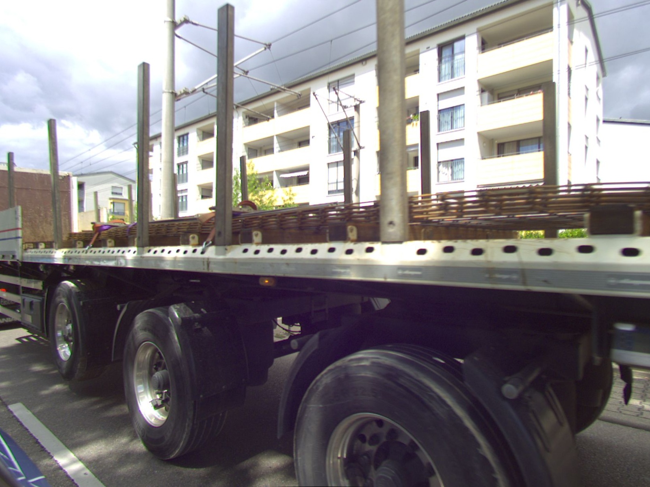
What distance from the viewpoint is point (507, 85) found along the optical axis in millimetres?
1224

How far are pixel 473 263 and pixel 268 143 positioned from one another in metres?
1.19

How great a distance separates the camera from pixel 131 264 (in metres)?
2.85

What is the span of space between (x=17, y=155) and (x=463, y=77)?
19.3 feet

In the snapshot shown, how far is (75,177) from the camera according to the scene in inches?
419

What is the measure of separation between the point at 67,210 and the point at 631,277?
1201cm

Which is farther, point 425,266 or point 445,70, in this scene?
point 425,266

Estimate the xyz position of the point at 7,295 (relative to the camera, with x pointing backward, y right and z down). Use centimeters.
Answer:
(-707, -554, 88)

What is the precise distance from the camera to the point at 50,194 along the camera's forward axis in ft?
33.4

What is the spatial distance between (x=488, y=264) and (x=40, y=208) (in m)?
11.6

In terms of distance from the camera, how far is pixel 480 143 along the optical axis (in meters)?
1.21

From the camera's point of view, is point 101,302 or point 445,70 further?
point 101,302

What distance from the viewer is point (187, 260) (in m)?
2.36

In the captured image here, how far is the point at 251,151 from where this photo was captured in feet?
6.03

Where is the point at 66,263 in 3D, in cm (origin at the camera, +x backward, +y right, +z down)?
(-393, -251, 19)

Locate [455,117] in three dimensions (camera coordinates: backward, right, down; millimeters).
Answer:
(-1261, 407, -383)

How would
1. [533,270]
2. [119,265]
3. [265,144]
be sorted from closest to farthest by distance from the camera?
[533,270] < [265,144] < [119,265]

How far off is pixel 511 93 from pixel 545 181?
279 mm

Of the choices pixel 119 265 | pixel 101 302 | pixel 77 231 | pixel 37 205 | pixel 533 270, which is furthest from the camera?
pixel 77 231

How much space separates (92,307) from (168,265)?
22.9ft

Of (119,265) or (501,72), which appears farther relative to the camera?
(119,265)

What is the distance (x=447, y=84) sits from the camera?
129 cm

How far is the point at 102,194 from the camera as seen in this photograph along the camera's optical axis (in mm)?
9466
